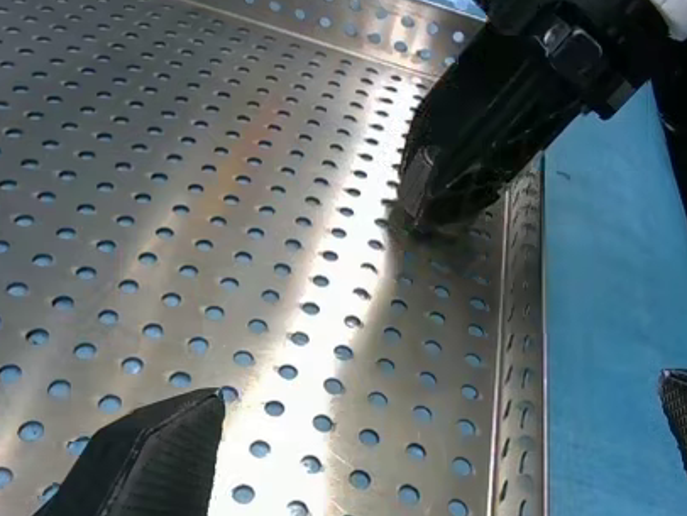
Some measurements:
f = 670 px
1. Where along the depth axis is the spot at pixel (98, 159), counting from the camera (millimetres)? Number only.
255
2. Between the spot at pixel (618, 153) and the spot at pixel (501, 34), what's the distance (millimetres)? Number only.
157
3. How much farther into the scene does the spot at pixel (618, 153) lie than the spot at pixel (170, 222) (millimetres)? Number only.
109
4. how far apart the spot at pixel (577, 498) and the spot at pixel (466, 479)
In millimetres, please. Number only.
37
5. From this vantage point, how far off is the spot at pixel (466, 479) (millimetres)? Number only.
184
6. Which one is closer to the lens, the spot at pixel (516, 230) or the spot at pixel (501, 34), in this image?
spot at pixel (501, 34)
